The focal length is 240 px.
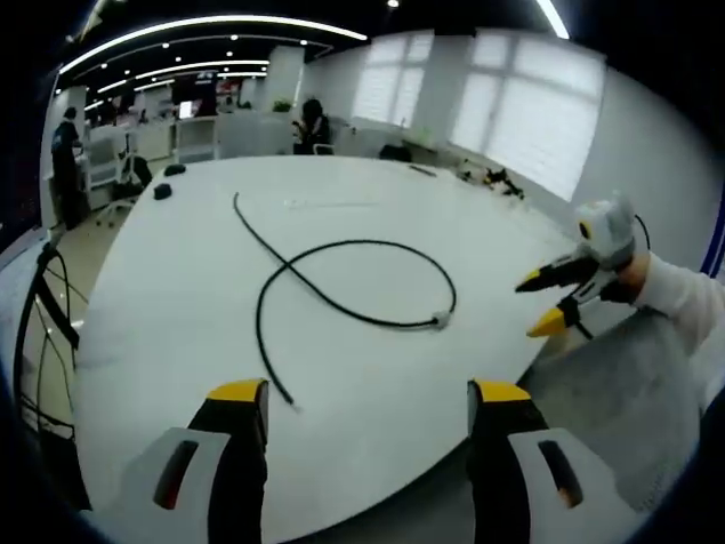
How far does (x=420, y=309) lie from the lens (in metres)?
0.371

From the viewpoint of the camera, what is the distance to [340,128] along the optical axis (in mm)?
2746

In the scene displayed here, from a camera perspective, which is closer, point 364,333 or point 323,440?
point 323,440

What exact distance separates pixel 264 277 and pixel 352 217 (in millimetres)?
295

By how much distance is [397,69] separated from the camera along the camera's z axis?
2598 mm

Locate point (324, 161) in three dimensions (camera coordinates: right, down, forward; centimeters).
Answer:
(-17.6, -51.1, 103.1)

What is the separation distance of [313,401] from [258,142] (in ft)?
4.749

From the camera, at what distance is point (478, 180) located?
56.21 inches

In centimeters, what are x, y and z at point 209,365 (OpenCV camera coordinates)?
(-17.4, 10.5, 22.0)

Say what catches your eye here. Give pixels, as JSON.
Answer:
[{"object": "cable", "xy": [343, 246]}]

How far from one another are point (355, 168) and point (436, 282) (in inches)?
30.21

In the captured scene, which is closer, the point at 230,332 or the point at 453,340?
the point at 230,332

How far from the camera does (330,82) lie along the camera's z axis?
3859mm

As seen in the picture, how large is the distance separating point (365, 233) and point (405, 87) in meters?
3.303

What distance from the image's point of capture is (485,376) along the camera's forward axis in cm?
28.2

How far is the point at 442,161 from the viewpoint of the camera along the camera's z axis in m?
2.132

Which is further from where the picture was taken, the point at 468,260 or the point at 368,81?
the point at 368,81

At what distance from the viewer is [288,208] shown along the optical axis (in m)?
0.559
